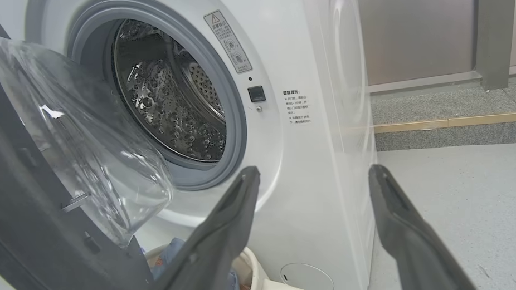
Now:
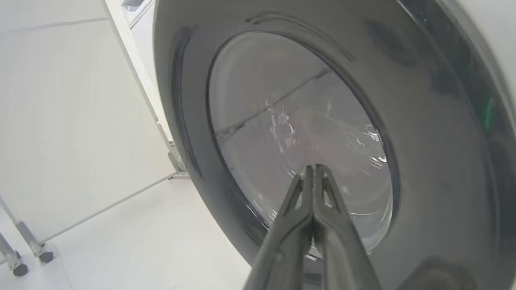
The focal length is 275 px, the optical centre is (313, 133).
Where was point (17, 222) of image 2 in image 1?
out of view
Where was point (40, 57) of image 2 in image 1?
out of view
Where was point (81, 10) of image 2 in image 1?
out of view
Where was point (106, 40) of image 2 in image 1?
out of view
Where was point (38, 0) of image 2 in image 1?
out of view
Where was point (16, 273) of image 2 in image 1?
out of view
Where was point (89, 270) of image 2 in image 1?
out of view
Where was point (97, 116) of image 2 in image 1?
out of view
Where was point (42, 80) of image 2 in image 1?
out of view
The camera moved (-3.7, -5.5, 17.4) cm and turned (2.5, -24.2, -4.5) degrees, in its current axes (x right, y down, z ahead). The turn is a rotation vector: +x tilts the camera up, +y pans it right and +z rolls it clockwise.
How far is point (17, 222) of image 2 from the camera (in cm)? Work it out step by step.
Same point in image 1: out of view, so can't triangulate
Depth by eye ≈ 151.1 cm
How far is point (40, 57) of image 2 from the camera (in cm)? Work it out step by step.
Same point in image 1: out of view, so can't triangulate
Depth by eye ≈ 155.0 cm
